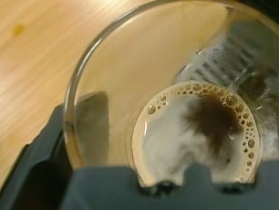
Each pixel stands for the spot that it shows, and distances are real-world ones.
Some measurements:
1. Q: distance between the spot at (13, 79) and the spot at (47, 4)? A rough figure will do. Tell me briefly.
Straight line: 7cm.
2. Please verify whether the lens is less than 31cm from the spot at (57, 45).
Yep
3. Depth of the spot at (47, 4) from the viewer? A rough figure will do. Tell me briefly.
24cm from the camera.
4. The spot at (25, 25) — depth? A rough figure will do. Tell me briefly.
Estimated at 24cm.
